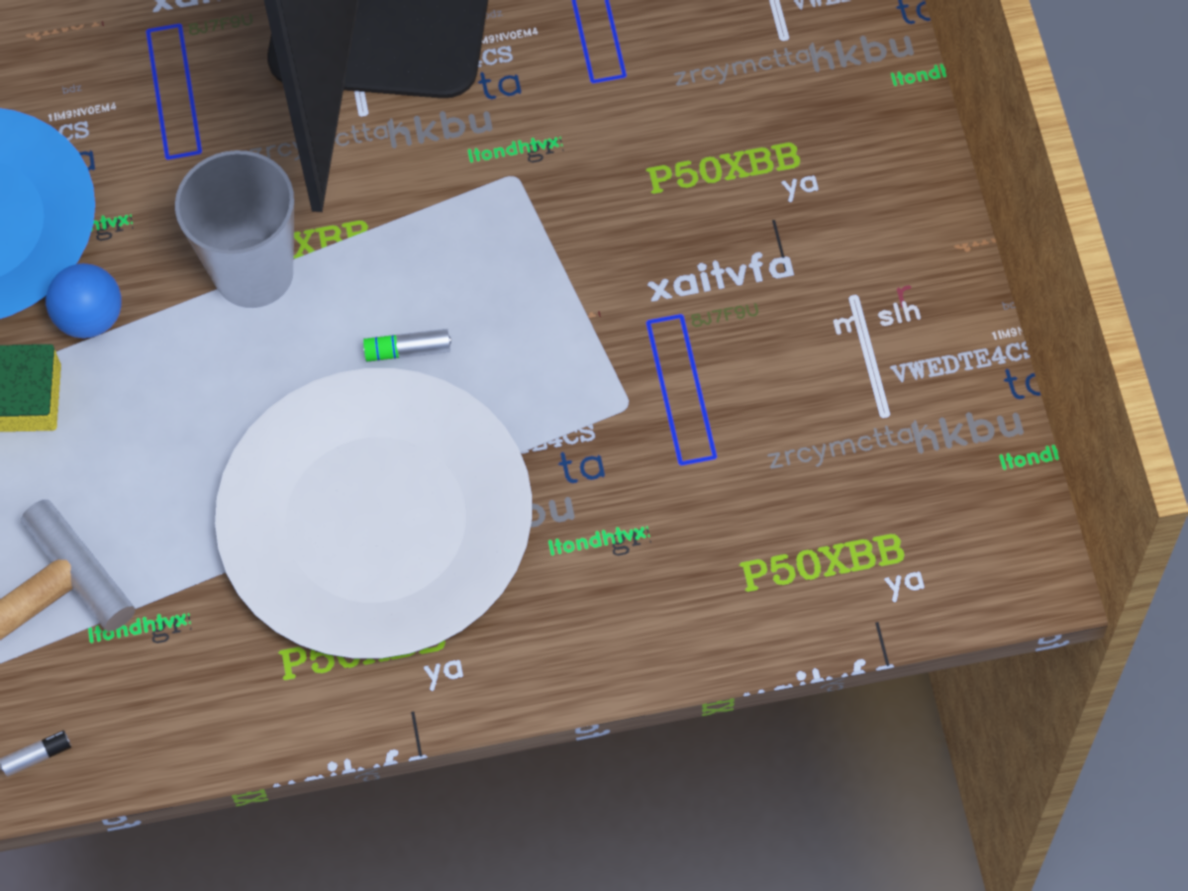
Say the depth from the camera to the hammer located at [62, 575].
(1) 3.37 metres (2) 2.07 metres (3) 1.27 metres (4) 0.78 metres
(2) 2.07 metres
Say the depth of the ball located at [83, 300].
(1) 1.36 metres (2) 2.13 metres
(2) 2.13 metres
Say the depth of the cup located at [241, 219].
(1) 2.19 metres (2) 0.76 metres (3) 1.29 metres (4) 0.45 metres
(1) 2.19 metres
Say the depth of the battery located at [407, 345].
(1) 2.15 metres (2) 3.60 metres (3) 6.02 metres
(1) 2.15 metres
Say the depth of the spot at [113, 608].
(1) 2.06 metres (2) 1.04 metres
(1) 2.06 metres
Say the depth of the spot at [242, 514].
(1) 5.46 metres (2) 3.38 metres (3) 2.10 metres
(3) 2.10 metres
